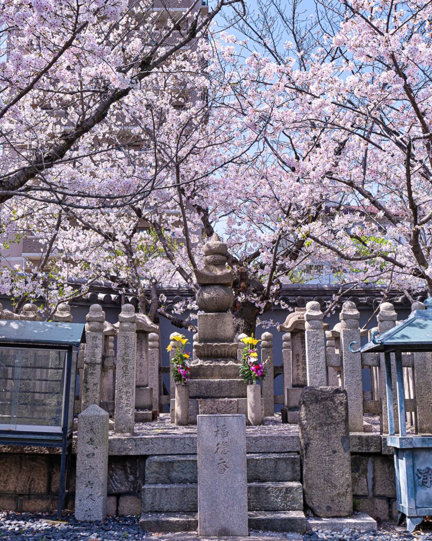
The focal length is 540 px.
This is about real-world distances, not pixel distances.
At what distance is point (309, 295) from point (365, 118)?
7.38 metres

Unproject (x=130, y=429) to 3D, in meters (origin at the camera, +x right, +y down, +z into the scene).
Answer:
(-1.07, 1.98, 6.69)

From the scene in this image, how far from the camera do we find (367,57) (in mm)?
7844

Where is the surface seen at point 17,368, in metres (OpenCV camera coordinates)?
(-2.46, 1.21, 6.64)

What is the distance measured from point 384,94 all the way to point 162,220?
7.14 metres

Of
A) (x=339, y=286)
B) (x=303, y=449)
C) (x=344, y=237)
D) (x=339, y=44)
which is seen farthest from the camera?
(x=339, y=286)

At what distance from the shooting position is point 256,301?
37.3 ft

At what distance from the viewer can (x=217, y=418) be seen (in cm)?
560

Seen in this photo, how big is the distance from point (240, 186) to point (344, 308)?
521 centimetres

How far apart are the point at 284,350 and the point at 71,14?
6.10 m

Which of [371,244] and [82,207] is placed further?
[371,244]

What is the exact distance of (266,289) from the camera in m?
10.9

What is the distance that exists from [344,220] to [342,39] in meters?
3.52

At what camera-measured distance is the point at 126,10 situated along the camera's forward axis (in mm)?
8586

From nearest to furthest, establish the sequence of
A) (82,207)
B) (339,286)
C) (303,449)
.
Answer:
1. (82,207)
2. (303,449)
3. (339,286)

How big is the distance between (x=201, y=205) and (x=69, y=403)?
651cm

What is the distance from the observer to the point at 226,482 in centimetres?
548

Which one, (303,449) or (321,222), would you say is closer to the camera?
(303,449)

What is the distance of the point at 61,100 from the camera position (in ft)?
42.3

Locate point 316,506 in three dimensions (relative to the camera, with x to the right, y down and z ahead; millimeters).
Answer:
(1137, 2679, 6078)

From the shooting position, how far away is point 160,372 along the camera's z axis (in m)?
10.3

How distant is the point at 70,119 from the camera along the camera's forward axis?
10.7 meters
